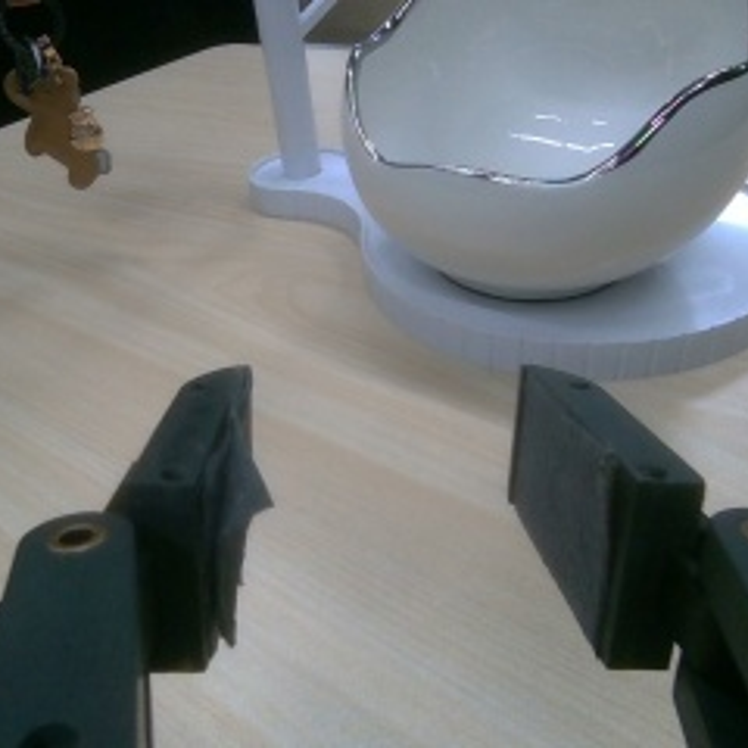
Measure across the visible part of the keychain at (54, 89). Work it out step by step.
Real span ≈ 2.9 cm
Edge pixels: (18, 103), (77, 82)
Apparent span = sqrt((77 - 18)^2 + (103 - 82)^2) = 63 px
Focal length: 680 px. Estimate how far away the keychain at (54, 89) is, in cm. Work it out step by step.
Distance = focal length * real span / apparent span = 680 * 2.9 / 63 = 31.3 cm
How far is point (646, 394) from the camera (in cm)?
21.3
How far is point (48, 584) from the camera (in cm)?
6.0
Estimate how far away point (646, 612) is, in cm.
7.3
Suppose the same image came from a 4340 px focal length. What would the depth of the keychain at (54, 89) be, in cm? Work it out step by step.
Distance = focal length * real span / apparent span = 4340 * 2.9 / 63 = 199.8 cm
